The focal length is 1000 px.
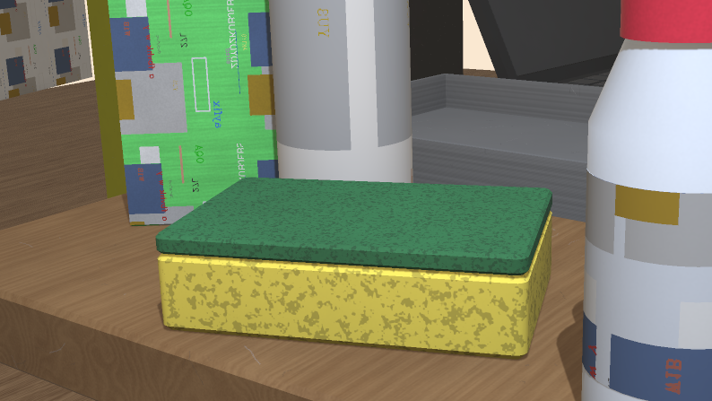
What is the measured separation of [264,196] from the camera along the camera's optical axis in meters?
0.343

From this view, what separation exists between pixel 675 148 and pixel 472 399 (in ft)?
0.294

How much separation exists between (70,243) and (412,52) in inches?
93.21

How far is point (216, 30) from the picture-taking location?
0.402 m

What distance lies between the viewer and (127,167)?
418 millimetres

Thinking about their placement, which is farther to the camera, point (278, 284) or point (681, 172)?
point (278, 284)

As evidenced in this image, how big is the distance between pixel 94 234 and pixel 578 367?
221 mm

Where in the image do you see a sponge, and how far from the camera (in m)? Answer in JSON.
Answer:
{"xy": [362, 265], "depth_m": 0.288}

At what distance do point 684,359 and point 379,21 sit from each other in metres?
0.183

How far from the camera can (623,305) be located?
22.4 cm

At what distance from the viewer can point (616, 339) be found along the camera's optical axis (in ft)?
0.748

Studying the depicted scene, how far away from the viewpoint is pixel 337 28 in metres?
0.357

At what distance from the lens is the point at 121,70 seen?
16.01 inches

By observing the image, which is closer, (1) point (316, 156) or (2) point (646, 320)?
(2) point (646, 320)

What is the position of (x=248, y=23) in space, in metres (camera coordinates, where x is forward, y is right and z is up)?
(0.401, -0.043, 0.071)

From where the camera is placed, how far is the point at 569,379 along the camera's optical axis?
0.271m

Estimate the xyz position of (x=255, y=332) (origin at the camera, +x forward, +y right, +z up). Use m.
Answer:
(0.303, -0.031, -0.040)
